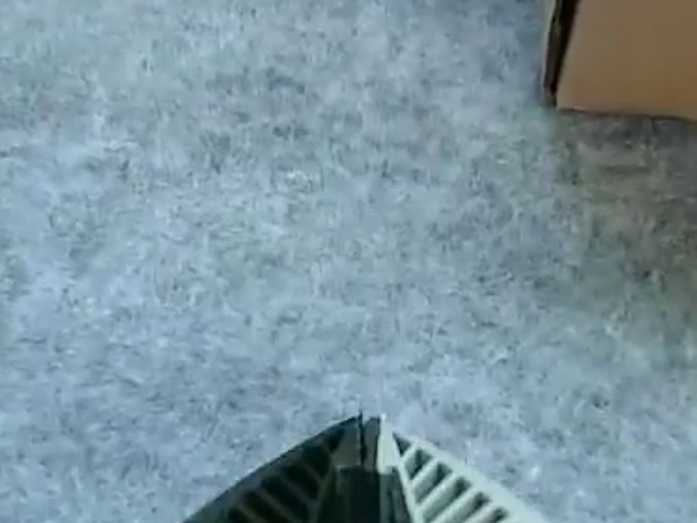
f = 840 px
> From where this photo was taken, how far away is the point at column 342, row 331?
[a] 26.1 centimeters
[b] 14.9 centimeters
[b]
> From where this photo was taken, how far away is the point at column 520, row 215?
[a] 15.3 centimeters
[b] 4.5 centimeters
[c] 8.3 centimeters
[a]
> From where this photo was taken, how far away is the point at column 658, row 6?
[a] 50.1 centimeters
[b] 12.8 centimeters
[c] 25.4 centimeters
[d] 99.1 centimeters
[b]
